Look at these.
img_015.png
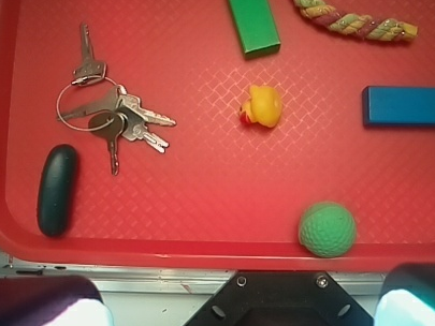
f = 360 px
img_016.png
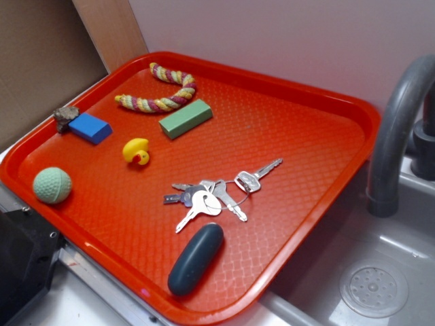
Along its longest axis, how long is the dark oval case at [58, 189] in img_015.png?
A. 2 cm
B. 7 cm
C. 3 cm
B
